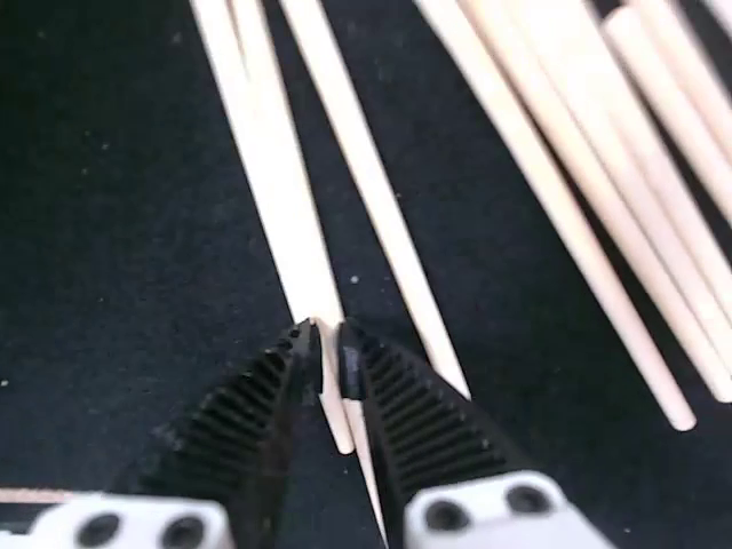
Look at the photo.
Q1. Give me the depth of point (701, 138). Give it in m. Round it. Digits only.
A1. 0.11

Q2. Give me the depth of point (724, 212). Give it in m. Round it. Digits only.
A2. 0.11

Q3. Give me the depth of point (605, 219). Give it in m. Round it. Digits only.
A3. 0.11

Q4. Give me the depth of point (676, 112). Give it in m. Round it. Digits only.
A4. 0.10

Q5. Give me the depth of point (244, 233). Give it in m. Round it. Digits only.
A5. 0.11

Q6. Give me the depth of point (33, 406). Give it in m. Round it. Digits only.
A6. 0.13

